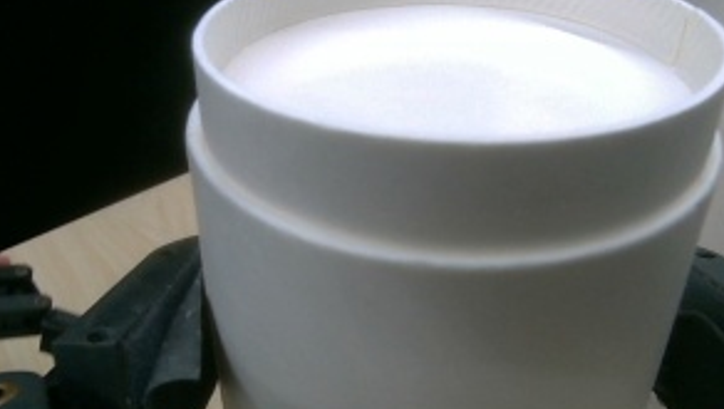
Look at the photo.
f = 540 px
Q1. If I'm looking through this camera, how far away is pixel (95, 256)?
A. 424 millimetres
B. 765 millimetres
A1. A

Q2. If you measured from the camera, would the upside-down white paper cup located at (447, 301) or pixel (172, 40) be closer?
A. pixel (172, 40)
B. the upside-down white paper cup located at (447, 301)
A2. B

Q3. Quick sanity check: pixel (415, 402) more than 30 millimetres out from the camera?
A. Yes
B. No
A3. A

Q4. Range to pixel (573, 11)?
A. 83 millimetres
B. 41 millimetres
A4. A

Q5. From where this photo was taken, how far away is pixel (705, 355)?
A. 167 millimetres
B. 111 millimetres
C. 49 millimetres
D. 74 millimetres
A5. D

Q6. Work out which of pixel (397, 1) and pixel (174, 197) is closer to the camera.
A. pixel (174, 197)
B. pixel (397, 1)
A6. B

